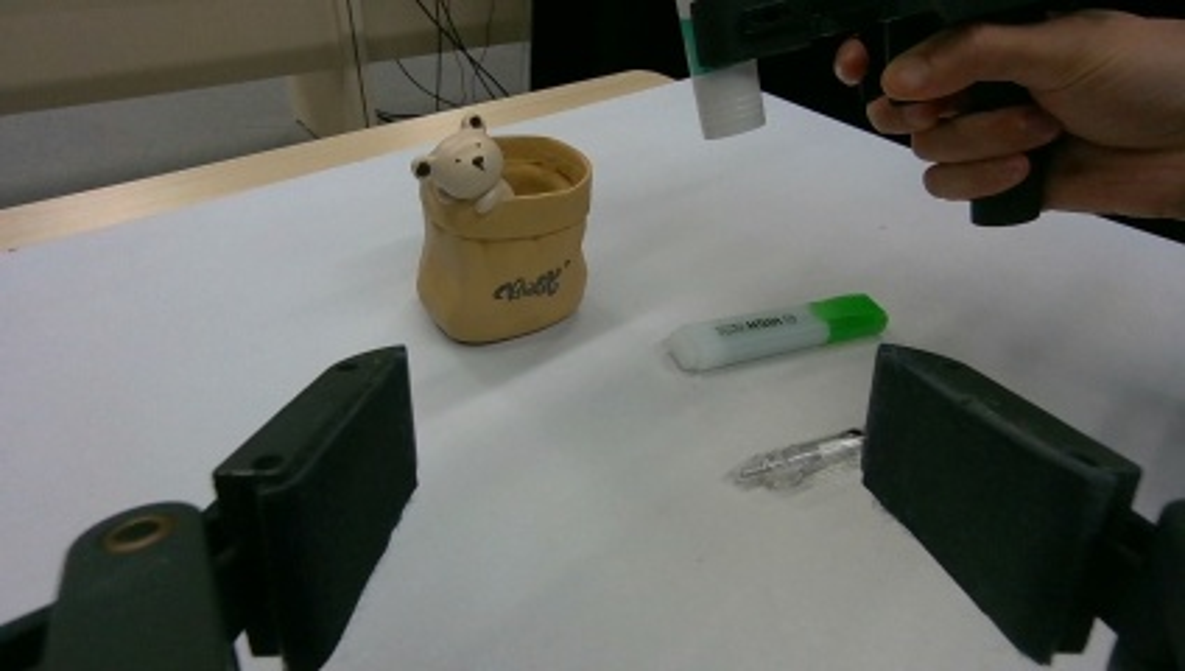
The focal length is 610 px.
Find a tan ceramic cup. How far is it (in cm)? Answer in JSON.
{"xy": [504, 272], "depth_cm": 26.8}
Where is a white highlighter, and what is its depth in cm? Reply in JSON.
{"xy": [725, 342], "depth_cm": 29.1}
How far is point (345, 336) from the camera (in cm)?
29.2
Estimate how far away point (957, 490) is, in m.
0.079
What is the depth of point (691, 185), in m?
0.445
